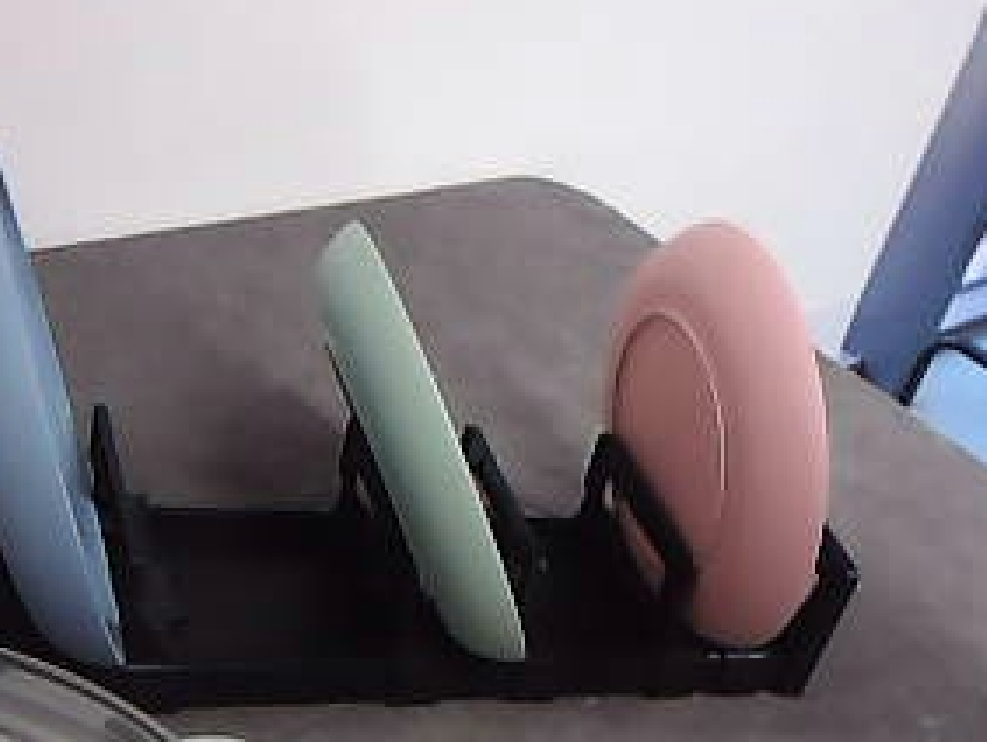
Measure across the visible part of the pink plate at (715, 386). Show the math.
True size ≈ 18.2 cm
Edges: (665, 247), (790, 622)
Size in pixels = sqrt((790 - 665)^2 + (622 - 247)^2) = 395 px
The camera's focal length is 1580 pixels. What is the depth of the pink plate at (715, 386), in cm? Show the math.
Distance = focal length * true size / size in pixels = 1580 * 18.2 / 395 = 72.8 cm
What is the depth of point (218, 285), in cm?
95.7
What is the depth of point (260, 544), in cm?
75.2
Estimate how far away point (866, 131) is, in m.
1.636
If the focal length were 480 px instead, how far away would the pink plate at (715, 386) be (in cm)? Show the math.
Distance = focal length * true size / size in pixels = 480 * 18.2 / 395 = 22.1 cm
